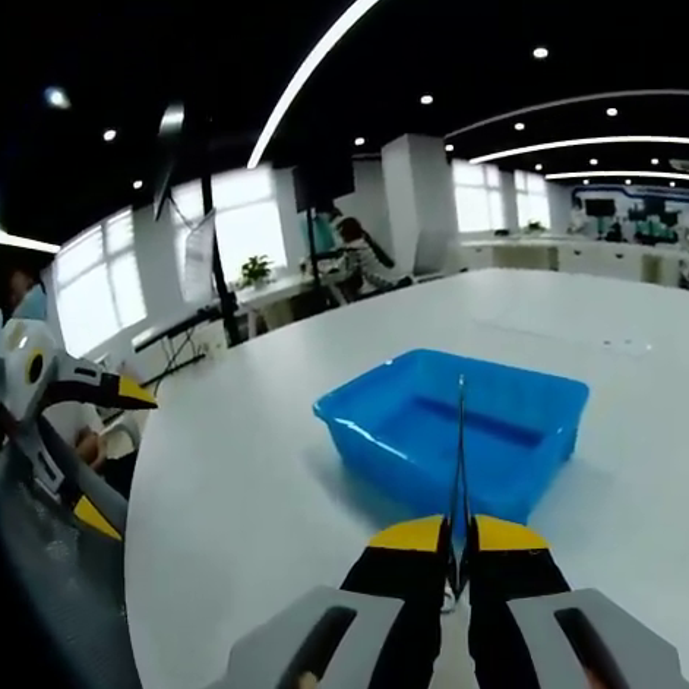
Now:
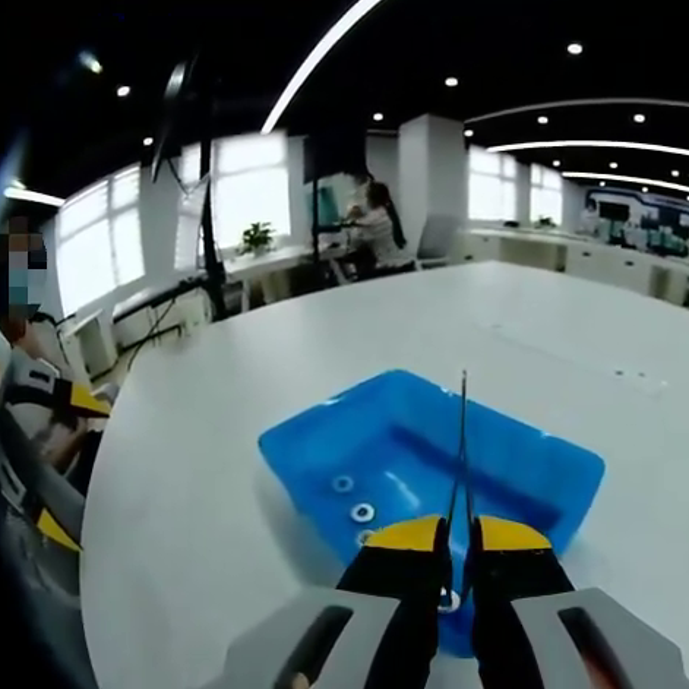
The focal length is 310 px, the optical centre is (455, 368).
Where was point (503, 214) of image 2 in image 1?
[493, 223]
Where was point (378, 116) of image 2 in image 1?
[359, 140]
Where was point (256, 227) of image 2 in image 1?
[254, 260]
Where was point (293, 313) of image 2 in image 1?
[305, 331]
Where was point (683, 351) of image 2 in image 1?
[668, 321]
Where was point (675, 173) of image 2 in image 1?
[654, 161]
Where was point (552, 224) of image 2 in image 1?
[541, 228]
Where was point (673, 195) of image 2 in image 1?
[656, 183]
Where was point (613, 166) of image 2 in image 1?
[594, 162]
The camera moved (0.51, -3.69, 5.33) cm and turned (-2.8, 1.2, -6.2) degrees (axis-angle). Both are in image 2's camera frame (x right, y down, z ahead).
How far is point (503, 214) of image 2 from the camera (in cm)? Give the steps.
Match in image 1: (493, 223)
Lens distortion: too large to triangulate
Depth ≈ 520.2 cm
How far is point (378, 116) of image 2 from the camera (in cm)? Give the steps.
Match in image 1: (359, 140)
Lens distortion: too large to triangulate
Depth ≈ 311.7 cm
